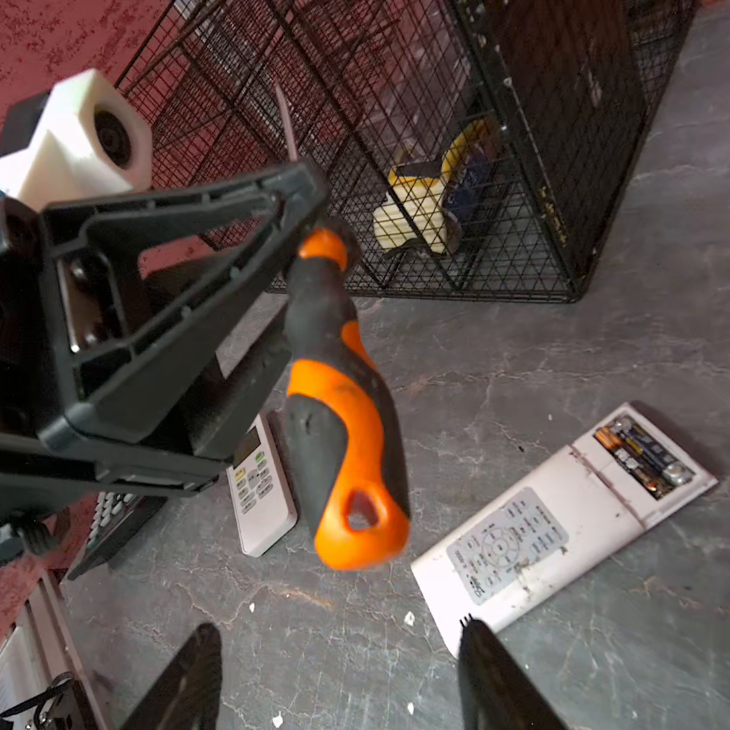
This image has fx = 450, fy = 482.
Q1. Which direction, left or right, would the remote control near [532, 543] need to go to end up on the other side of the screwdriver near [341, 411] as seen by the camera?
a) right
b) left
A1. b) left

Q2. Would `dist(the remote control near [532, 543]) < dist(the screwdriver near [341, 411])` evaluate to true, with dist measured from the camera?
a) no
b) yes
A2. a) no

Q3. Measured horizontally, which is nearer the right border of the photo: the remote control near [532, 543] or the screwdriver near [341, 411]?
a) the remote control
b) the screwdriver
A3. a) the remote control

